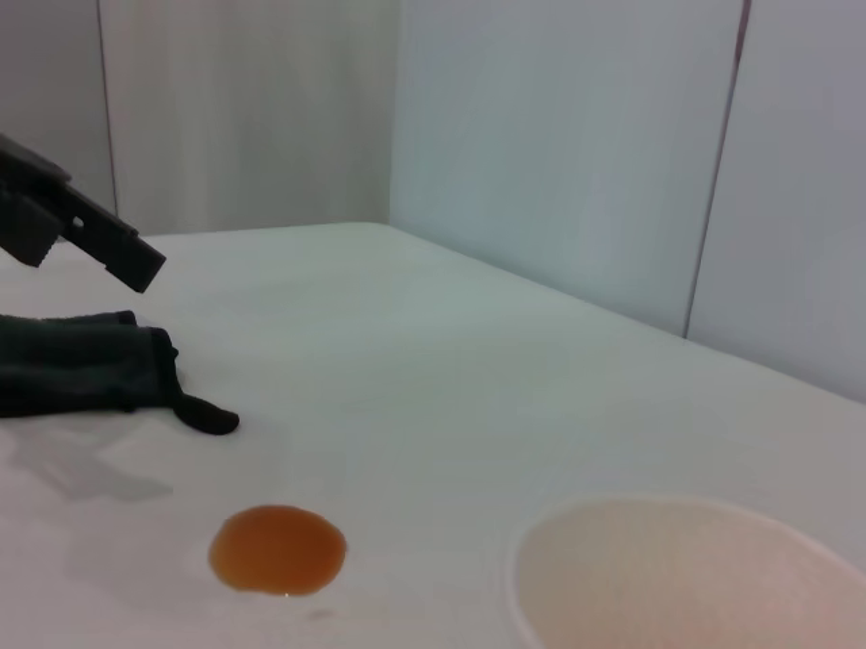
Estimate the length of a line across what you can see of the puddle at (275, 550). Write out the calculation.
True size ≈ 4.7 cm
Endpoints: (209, 550), (345, 550)
Apparent size = 345 − 209 = 136 px
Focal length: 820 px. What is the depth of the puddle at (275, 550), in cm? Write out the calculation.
Distance from the camera = focal length × true size / apparent size = 820 × 4.7 / 136 = 28.3 cm
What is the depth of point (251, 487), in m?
0.330
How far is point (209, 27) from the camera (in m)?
1.362
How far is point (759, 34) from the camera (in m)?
0.489
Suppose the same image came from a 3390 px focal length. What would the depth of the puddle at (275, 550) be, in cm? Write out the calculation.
Distance from the camera = focal length × true size / apparent size = 3390 × 4.7 / 136 = 117.2 cm
